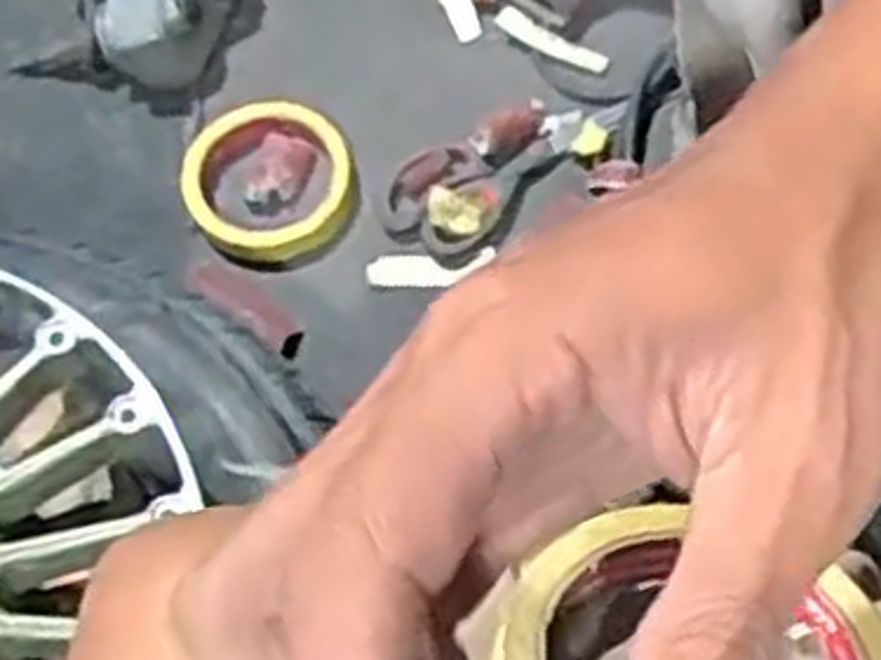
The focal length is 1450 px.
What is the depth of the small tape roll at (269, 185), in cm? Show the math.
Edges: (178, 184), (360, 184)
Physical size ≈ 10.5 cm
Size in pixels = 360 - 178 = 182 px
Distance from the camera = focal length · physical size / size in pixels = 1450 · 10.5 / 182 = 83.7 cm
